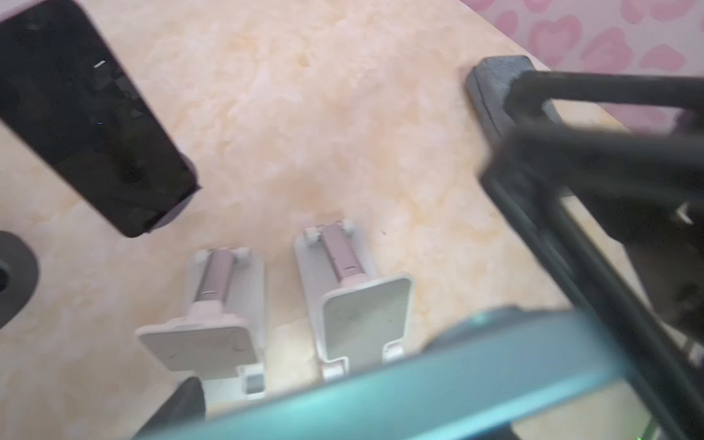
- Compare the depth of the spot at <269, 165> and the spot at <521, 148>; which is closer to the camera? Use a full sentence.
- Of the spot at <269, 165> and the spot at <521, 148>, the shallower in depth is the spot at <521, 148>.
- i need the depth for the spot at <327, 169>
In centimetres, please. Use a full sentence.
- The distance from the camera to the spot at <327, 169> comes out to 32.9 cm.
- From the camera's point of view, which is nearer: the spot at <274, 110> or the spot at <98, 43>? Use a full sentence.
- In this photo, of the spot at <274, 110> and the spot at <98, 43>, the one closer to the camera is the spot at <98, 43>.
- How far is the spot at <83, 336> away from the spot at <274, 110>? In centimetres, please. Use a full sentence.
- The real-world distance between the spot at <83, 336> and the spot at <274, 110> is approximately 26.0 cm.
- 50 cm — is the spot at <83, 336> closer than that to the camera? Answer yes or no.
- yes
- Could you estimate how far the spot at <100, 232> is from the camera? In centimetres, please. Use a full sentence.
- The spot at <100, 232> has a depth from the camera of 26.7 cm.
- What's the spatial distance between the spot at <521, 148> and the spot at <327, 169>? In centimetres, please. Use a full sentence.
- The real-world distance between the spot at <521, 148> and the spot at <327, 169> is approximately 27.1 cm.
